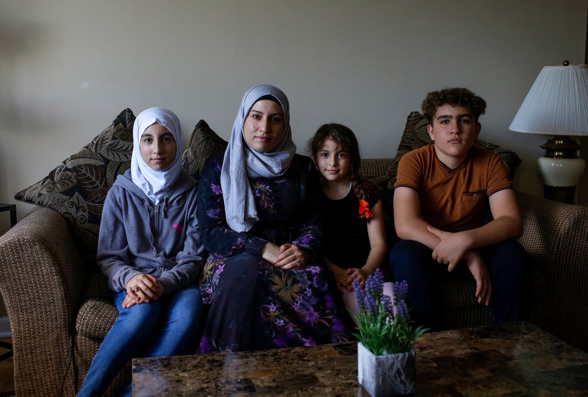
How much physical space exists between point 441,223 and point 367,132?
33.0 inches

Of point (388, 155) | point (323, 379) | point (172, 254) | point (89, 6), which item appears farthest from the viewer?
point (388, 155)

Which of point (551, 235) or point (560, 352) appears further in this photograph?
point (551, 235)

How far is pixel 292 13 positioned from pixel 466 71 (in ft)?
3.37

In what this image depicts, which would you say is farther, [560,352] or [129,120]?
[129,120]

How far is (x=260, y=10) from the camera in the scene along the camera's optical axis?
8.55ft

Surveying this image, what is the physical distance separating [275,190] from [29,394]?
3.62 ft

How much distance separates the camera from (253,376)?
3.99 feet

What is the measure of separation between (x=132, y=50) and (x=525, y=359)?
2.09 metres

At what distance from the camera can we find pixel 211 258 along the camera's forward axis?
1.97 m

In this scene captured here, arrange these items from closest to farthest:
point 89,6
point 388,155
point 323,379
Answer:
point 323,379 → point 89,6 → point 388,155

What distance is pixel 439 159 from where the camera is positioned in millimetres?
2191

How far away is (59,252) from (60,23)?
3.88 ft

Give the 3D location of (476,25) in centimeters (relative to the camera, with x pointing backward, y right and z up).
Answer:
(-290, 99, 94)

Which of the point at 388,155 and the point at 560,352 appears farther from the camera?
the point at 388,155

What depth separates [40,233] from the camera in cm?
176

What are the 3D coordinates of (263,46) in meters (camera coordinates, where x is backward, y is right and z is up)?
(-2.64, -0.15, 0.75)

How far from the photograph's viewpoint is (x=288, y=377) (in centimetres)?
121

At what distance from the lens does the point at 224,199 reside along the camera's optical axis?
2.00 m

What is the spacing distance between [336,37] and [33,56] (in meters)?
1.44

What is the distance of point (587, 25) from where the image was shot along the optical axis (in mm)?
4362

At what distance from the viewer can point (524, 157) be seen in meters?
3.06

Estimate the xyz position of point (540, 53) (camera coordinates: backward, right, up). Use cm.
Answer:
(-301, 140, 82)
